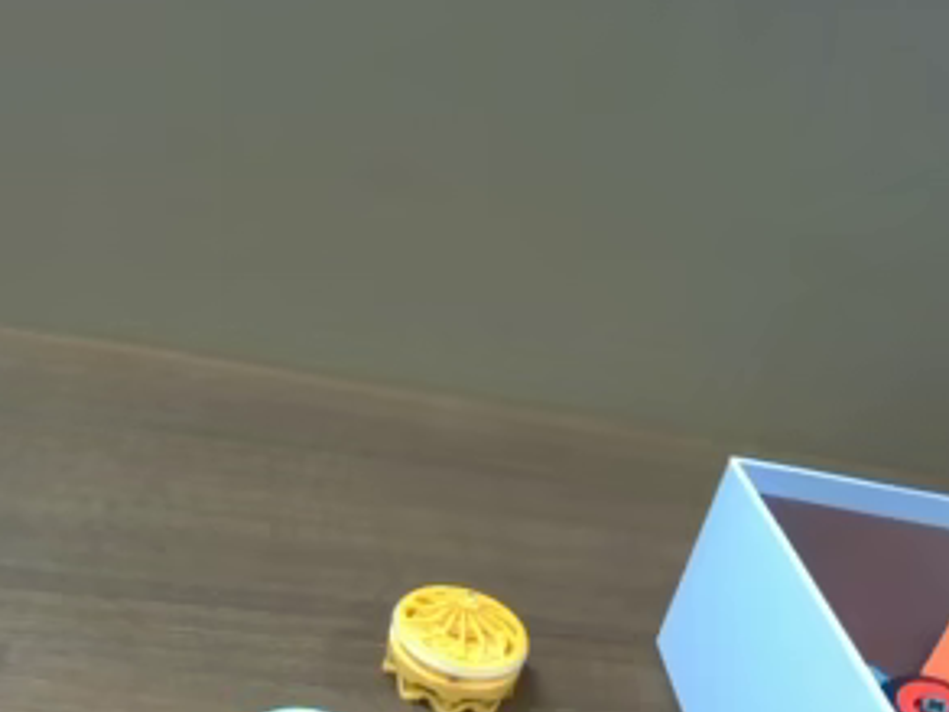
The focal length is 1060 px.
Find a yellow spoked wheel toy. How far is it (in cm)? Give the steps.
Location: (456, 635)
Opposite edges: (391, 626), (515, 676)
Apparent size = √((515 - 391)² + (676 - 626)²) = 134 px
Physical size ≈ 4.7 cm
Depth = focal length × physical size / apparent size = 1060 × 4.7 / 134 = 37.2 cm
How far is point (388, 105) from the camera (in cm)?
55.4
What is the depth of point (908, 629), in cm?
43.8
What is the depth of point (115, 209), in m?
0.579
